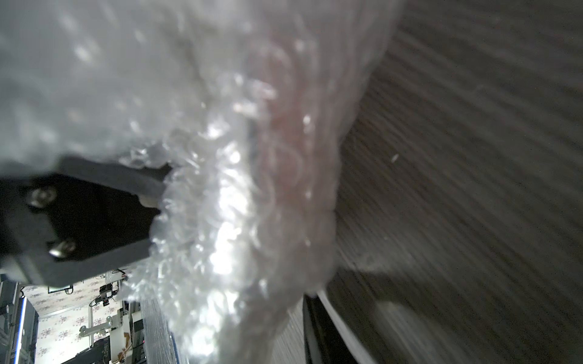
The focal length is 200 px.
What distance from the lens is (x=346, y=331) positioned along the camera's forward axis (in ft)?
0.30

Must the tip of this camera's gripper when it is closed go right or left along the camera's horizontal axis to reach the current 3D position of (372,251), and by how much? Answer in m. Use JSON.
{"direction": "right", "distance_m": 0.035}

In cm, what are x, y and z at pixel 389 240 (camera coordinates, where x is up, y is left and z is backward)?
(-2.0, -3.9, -7.5)

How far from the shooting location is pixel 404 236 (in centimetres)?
7.1

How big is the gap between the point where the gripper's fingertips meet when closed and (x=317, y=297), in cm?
1.8

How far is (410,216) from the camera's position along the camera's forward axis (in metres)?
0.07

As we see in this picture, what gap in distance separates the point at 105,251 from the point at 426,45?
0.14 metres

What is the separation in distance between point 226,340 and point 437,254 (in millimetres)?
71

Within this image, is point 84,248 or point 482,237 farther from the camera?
point 84,248

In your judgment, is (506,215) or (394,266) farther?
(394,266)

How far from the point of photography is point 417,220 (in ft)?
0.22

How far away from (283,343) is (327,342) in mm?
75

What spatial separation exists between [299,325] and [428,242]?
0.275 feet

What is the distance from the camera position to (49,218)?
0.219 feet

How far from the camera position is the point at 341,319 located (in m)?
0.09

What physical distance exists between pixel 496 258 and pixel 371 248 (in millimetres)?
35

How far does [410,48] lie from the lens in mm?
65

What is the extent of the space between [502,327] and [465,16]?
78 mm

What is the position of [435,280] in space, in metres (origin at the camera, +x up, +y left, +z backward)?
(-0.029, -0.049, -0.065)

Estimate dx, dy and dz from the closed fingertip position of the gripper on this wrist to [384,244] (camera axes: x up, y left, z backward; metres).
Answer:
(0.029, -0.037, 0.018)

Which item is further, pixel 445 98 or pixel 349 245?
pixel 349 245

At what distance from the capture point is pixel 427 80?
63 millimetres

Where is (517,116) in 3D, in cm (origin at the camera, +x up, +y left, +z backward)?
(1.5, -5.7, -5.0)

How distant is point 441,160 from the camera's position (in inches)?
2.41
